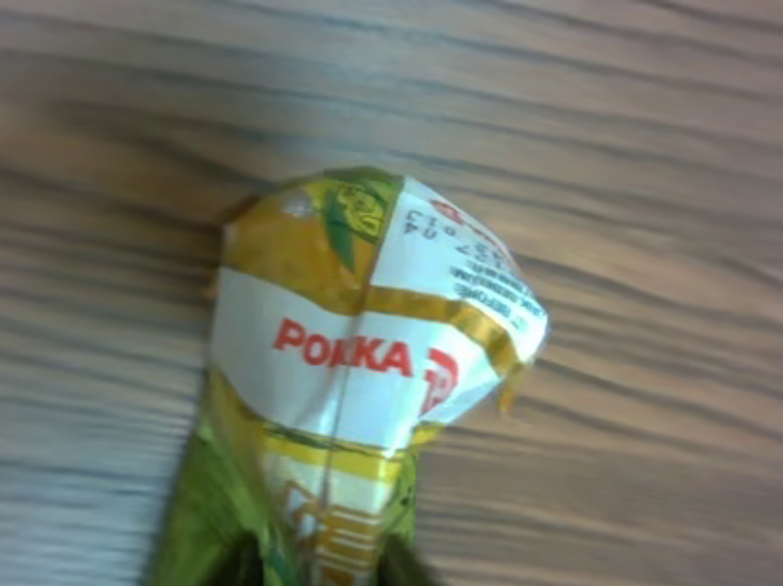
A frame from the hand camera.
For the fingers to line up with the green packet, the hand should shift 0.8 centimetres right.
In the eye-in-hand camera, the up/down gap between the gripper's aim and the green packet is 4.0 centimetres up.
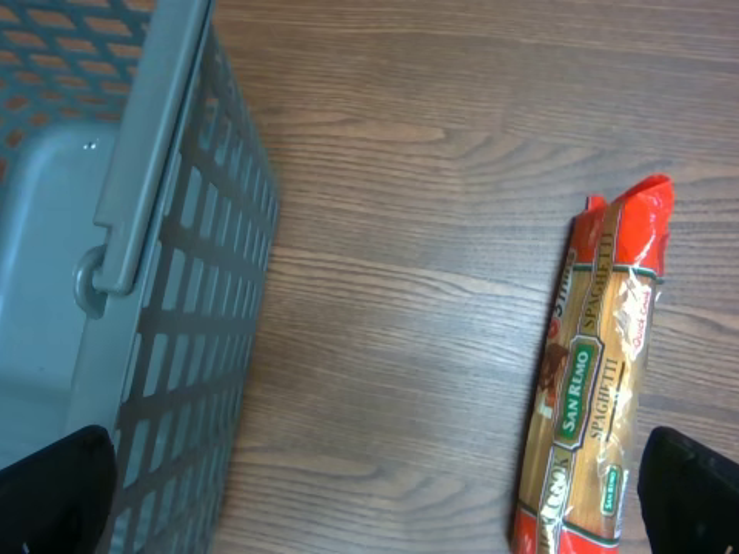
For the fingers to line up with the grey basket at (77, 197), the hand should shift 26.0 centimetres left.
